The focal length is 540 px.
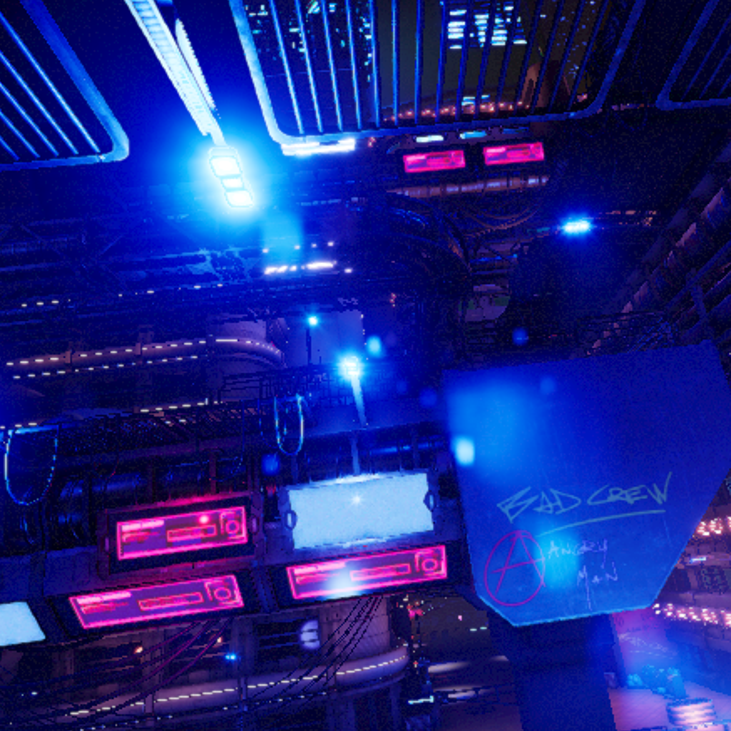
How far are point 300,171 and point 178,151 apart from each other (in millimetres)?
29755

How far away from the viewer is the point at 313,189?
173 ft

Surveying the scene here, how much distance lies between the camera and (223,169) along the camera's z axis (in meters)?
5.39

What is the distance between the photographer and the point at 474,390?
13437 millimetres

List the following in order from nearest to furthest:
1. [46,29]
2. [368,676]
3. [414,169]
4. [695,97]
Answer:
[46,29] → [695,97] → [368,676] → [414,169]

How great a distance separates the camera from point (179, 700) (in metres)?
29.0

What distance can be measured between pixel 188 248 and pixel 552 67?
1980 inches

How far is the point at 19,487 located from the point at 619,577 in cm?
1474

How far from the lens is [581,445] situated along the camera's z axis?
500 inches

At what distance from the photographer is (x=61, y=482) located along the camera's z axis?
549 inches

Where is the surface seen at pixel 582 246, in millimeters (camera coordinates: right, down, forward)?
(7931, -4279, 18957)

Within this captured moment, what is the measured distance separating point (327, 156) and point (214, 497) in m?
60.8

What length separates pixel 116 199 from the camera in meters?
44.1

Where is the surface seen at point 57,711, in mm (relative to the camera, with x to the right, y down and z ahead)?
(-7104, 8093, 12796)

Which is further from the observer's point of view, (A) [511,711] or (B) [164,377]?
(B) [164,377]

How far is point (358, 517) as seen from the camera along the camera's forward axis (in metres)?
12.4

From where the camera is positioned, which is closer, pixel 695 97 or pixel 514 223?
pixel 695 97

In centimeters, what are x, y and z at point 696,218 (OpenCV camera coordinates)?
(1018, -450, 1576)

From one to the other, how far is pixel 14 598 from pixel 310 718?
882 inches

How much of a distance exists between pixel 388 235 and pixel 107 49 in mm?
50755

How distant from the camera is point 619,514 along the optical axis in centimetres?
1202

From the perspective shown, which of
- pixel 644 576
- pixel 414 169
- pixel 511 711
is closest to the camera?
pixel 644 576

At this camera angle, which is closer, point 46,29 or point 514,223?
point 46,29
